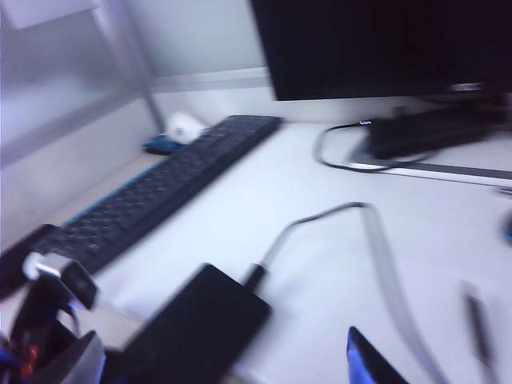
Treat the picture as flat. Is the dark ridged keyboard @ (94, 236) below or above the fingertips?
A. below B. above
B
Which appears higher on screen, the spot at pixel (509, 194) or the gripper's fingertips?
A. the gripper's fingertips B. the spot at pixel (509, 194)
B
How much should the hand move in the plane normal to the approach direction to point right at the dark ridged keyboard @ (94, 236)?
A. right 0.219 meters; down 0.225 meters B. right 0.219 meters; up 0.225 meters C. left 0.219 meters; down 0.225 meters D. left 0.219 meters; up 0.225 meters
C
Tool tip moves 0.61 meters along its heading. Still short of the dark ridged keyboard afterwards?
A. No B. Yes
A
